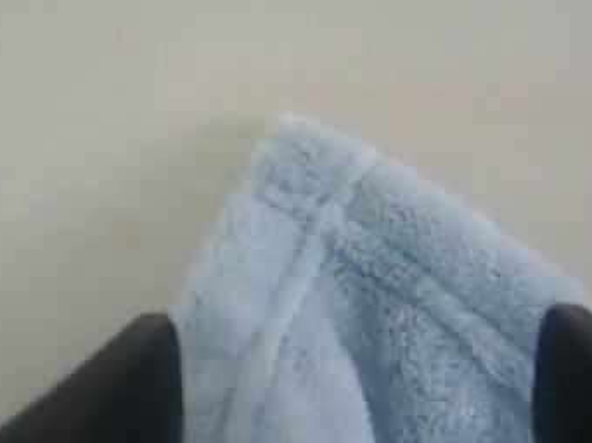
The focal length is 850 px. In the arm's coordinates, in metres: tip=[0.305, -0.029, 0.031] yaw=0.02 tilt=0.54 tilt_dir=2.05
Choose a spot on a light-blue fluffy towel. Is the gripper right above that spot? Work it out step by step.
Light-blue fluffy towel: at (397, 395)
Where the gripper would land: (418, 382)
Offset right in the picture ≈ -0.004 m
Offset up in the picture ≈ -0.002 m
Picture right, in the arm's axes = (cos(yaw), sin(yaw)) = (cos(0.02), sin(0.02)) = (1.000, 0.020)
Picture up, in the arm's axes = (-sin(yaw), cos(yaw)) = (-0.020, 1.000)
Move = offset right × picture right + offset up × picture up = -0.004 × (1.000, 0.020) + (-0.002) × (-0.020, 1.000) = (-0.004, -0.002) m
New position = tip + move = (0.305, -0.029) + (-0.004, -0.002) = (0.301, -0.031) m
Distance to move = √((-0.004)² + (-0.002)²) = 0.004 m
Lined up (within 0.02 m)? 0.004 < 0.02, so yes
